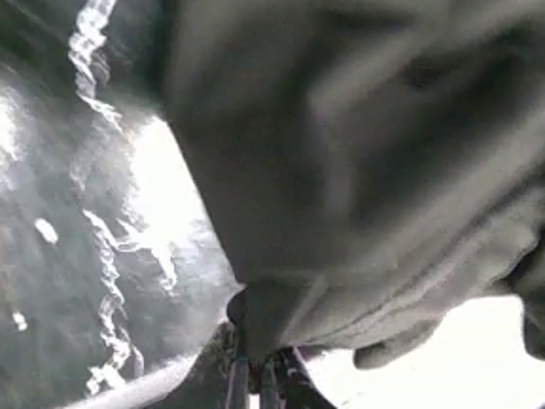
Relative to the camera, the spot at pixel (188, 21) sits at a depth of 124 millimetres.
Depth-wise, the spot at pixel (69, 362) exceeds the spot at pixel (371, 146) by 32 millimetres.
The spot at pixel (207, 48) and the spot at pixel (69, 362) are 99 millimetres apart.
